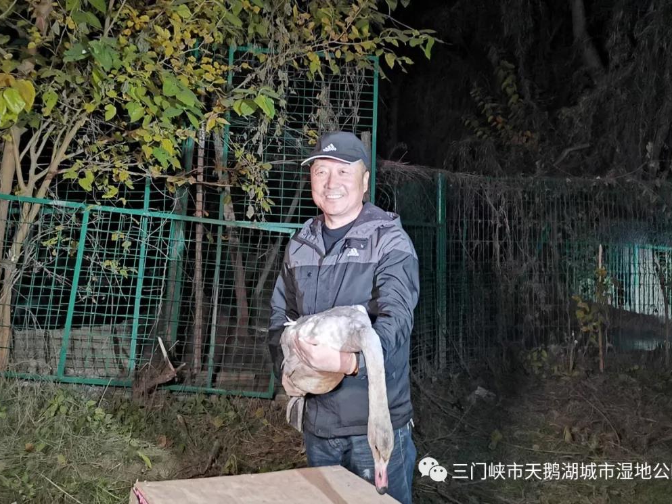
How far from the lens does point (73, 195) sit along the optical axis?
6.08m

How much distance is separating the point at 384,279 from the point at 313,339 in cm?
42

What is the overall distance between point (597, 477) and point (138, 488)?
3831 millimetres

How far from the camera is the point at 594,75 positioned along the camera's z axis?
9.49m

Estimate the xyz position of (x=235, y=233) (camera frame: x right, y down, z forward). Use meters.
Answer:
(-0.85, -0.16, 5.65)

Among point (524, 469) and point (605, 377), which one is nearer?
point (524, 469)

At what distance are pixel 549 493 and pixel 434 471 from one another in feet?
2.66

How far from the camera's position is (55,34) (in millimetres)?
4840

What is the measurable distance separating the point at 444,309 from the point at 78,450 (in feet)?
12.7

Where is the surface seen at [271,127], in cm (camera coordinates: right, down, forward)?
(-54, -105, 562)

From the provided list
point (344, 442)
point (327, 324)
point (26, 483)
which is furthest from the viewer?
point (26, 483)

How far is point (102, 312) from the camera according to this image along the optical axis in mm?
5596

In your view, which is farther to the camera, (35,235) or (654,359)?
(654,359)

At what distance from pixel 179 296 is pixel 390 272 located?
3.45m

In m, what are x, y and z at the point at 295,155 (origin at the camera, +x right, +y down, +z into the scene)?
(-0.35, -0.83, 5.71)

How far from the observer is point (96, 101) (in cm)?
471

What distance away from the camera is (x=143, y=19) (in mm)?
4817

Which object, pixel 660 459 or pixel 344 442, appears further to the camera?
pixel 660 459

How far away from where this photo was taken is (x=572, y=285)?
734cm

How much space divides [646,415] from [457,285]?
2171 millimetres

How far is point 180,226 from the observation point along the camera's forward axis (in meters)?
5.38

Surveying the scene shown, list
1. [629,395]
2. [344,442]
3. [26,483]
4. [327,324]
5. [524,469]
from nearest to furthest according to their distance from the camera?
[327,324] → [344,442] → [26,483] → [524,469] → [629,395]

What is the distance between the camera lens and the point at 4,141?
510cm
